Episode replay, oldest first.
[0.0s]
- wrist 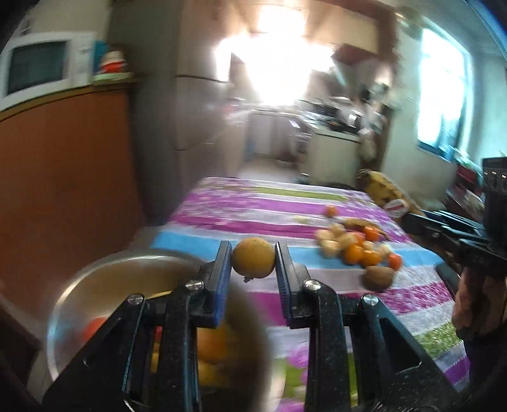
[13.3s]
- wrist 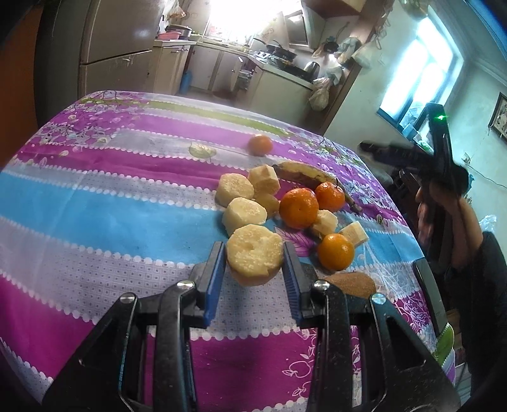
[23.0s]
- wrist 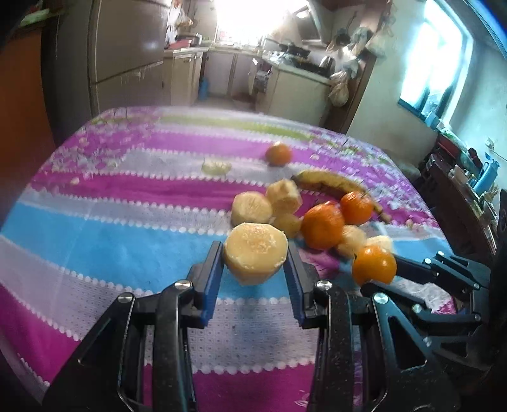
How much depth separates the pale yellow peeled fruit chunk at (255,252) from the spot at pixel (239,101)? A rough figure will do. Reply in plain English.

In this image, the spot at pixel (239,101) is behind the pale yellow peeled fruit chunk at (255,252) by roughly 239 cm.

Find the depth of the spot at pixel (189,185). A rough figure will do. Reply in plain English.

The distance from the camera to the spot at pixel (189,185) is 21 cm.

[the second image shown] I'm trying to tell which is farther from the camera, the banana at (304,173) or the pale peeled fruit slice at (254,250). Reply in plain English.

Comparing the pale peeled fruit slice at (254,250) and the banana at (304,173), the more distant object is the banana.

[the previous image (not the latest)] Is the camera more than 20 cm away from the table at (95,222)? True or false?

false

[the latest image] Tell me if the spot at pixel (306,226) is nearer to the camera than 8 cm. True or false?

false

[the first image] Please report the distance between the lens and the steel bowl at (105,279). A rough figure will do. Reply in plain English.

From the lens, the steel bowl at (105,279) is about 20 cm away.

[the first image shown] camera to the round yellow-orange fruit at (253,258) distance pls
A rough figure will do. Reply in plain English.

From where the picture was taken, the round yellow-orange fruit at (253,258) is about 10 cm away.

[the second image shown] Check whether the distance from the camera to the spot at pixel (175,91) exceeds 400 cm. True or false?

false

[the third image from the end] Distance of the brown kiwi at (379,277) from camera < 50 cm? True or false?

true

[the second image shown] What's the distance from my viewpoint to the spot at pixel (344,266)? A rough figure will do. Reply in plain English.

As far as I can tell, the spot at pixel (344,266) is 17 cm from the camera.

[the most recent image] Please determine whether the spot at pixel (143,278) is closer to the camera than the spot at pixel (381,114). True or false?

true

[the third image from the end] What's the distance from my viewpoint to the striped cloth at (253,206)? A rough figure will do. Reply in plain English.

Measured from the camera, the striped cloth at (253,206) is 52 cm away.

